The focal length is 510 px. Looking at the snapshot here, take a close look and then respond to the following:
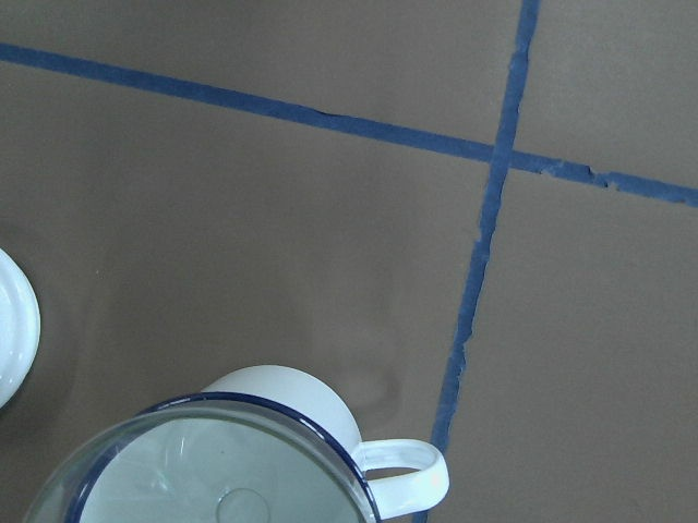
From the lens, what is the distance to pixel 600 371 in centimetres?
26.4

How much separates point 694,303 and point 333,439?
208 millimetres

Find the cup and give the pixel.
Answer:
(286,396)

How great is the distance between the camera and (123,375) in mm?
270

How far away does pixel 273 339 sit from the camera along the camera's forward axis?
0.268m

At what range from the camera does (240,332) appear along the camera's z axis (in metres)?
0.269

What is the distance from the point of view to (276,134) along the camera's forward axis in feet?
0.889

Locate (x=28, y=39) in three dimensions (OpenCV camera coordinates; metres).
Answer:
(-0.176, -0.123, 0.276)

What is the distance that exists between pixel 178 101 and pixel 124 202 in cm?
6.1

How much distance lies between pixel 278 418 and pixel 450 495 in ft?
0.447

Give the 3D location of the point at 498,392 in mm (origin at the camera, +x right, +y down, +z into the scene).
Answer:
(78, 68, 265)

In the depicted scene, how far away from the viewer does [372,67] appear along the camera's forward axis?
27.0cm

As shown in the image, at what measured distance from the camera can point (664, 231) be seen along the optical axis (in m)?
0.265

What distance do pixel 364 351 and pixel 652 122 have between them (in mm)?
194

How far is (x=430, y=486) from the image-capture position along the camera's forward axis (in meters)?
0.195
